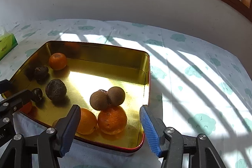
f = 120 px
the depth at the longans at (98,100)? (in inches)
5.7 in

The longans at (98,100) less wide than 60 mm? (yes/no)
Yes

